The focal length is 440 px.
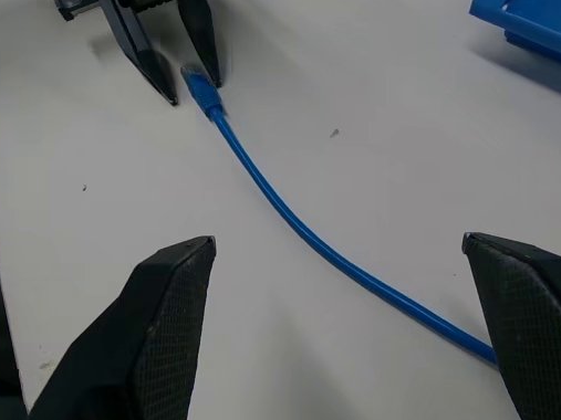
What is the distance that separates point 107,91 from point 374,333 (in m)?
0.20

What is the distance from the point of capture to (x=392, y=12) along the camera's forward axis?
0.881 ft

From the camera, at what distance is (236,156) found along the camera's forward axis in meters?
0.22

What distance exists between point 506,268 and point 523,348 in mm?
15

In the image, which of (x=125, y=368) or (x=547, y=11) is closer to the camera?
(x=125, y=368)

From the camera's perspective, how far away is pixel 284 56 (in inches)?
10.18

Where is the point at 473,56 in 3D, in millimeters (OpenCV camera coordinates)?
(109, -86, 241)

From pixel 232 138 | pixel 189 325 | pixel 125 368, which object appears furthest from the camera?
pixel 232 138

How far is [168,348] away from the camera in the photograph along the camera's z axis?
7.1 cm

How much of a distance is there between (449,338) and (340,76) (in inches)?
6.00

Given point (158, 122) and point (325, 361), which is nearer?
point (325, 361)

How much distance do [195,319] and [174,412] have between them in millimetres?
19

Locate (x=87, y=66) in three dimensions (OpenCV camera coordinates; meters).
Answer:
(-0.118, -0.088, 0.272)

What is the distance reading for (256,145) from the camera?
228 mm

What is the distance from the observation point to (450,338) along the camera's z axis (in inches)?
6.35

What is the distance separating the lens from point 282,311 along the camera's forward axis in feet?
0.58

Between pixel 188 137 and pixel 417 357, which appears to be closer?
pixel 417 357

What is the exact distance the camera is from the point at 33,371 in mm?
182

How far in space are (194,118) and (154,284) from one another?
179 mm

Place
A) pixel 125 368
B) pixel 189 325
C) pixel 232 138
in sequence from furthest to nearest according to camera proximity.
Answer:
pixel 232 138, pixel 189 325, pixel 125 368

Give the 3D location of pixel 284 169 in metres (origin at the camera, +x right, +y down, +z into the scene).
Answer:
(0.002, -0.020, 0.217)

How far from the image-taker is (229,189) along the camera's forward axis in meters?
0.21
